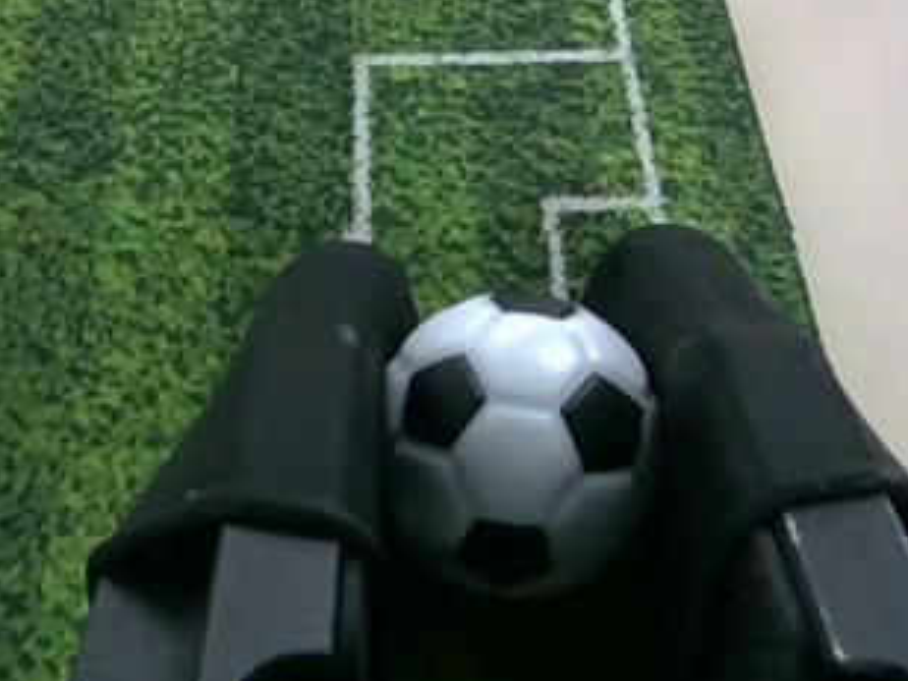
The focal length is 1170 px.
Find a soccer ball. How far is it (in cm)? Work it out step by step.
Location: (514, 440)
Edges: (521, 299), (521, 596)
Apparent size = 596 - 299 = 297 px
Actual size ~ 2.0 cm
Distance = focal length * actual size / apparent size = 1170 * 2.0 / 297 = 7.9 cm
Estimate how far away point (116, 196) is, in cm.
11.7
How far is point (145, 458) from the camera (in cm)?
9.7
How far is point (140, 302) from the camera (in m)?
0.108
